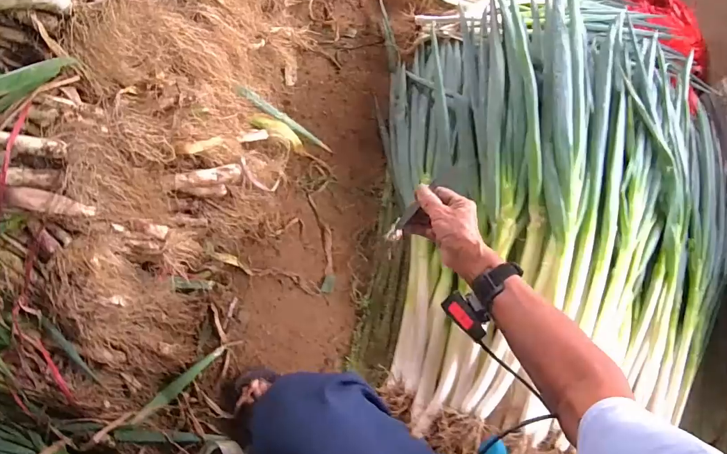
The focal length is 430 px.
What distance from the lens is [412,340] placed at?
0.758 metres

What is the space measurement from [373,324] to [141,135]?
0.533 metres

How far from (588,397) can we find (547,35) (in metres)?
0.691

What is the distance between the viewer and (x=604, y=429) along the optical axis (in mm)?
272

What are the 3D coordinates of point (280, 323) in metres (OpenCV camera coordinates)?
(-0.162, 0.189, 0.814)

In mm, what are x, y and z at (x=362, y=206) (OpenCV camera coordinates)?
(-2, -43, 899)

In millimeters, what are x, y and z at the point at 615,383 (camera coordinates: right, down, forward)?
(246, 147, 340)

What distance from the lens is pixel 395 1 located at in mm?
1111

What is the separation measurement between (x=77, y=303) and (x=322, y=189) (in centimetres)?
54.4

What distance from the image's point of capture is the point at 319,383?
33.4cm

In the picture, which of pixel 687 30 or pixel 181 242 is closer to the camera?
pixel 181 242

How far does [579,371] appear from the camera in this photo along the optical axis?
0.362m

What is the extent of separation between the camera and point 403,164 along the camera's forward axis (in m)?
0.883

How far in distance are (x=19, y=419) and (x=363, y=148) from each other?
39.71 inches

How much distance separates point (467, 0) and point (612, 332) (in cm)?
94.0

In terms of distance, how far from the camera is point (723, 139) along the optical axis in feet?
3.699

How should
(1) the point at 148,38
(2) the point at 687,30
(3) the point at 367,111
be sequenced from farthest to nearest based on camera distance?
(2) the point at 687,30, (3) the point at 367,111, (1) the point at 148,38

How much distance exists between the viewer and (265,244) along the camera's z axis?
87.4 cm

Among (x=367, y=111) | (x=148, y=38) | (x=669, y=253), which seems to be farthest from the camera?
(x=367, y=111)

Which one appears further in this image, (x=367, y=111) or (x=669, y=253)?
(x=367, y=111)

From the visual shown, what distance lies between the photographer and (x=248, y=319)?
808 millimetres

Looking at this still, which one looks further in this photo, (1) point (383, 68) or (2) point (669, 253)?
(1) point (383, 68)

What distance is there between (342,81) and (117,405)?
891mm
